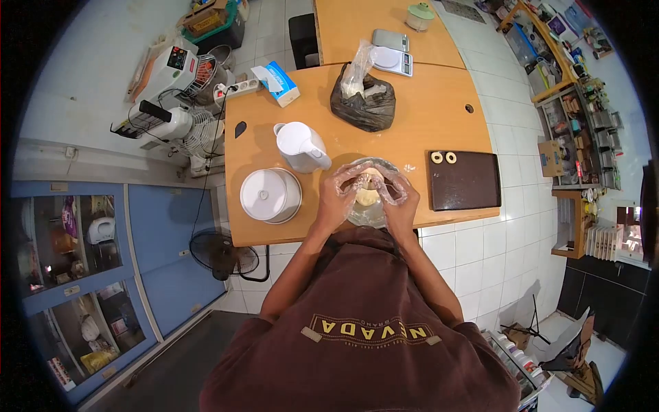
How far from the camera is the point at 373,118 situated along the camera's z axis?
2.264 ft

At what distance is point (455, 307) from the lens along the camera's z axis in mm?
366

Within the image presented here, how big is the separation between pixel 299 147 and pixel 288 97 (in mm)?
331

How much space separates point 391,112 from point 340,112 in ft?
0.626

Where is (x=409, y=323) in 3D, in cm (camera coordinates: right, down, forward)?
(10.2, 14.8, 24.4)

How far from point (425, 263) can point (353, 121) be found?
1.923 ft

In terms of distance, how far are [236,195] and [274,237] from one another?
0.230 metres

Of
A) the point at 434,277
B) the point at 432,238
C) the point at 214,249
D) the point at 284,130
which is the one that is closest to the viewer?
the point at 434,277

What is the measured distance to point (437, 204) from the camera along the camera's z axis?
2.478 ft

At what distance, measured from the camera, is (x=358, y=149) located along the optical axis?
0.785 metres

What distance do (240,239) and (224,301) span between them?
42.94 inches

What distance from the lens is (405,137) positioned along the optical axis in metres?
0.759

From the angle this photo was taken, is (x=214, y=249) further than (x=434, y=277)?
Yes

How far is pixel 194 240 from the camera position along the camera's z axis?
116.8 centimetres

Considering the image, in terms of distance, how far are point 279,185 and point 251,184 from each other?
3.99 inches

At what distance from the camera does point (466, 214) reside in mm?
742

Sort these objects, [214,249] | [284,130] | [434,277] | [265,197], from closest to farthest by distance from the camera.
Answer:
[434,277] < [284,130] < [265,197] < [214,249]

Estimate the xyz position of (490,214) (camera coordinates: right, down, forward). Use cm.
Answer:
(69.0, 0.3, 74.1)

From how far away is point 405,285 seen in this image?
359mm

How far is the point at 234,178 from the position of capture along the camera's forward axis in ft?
2.604

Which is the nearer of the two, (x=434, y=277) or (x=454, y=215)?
(x=434, y=277)

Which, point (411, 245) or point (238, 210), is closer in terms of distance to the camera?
point (411, 245)

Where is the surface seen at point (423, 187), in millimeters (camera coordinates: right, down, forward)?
(345, -102, 762)
